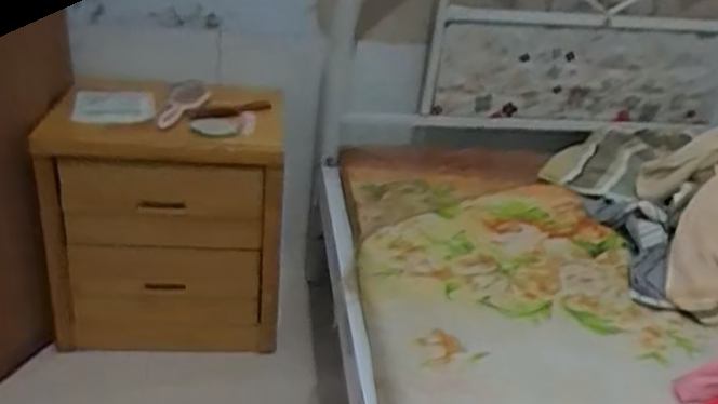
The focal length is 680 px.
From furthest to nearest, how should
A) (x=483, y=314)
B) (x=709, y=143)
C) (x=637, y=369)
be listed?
(x=709, y=143)
(x=483, y=314)
(x=637, y=369)

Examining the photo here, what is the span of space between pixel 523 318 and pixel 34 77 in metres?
0.843

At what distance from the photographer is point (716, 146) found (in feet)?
4.044

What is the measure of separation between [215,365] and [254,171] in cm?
45.1

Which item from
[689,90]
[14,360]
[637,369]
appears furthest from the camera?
[689,90]

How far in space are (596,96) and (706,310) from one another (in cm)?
65.9

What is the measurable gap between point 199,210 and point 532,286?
62.4 centimetres

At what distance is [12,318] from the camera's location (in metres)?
1.364

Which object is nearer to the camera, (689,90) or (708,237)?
(708,237)

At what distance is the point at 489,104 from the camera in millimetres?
1539

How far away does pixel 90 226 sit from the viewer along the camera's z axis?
4.304ft

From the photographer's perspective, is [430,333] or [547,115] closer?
[430,333]

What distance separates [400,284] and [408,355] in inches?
6.20

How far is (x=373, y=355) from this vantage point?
3.129 ft

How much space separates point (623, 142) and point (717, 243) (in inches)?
17.88

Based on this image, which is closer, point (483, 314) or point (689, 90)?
point (483, 314)

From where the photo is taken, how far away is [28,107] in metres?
1.115

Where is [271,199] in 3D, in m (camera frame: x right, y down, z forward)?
(-0.164, -0.005, 1.286)

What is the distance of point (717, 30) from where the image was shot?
146.5 cm

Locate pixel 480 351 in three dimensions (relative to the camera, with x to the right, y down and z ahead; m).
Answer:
(0.166, 0.205, 0.934)

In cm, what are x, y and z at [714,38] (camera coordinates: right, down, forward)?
(76.9, -35.5, 147.8)

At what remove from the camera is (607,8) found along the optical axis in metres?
1.474

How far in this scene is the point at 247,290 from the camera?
4.648 ft
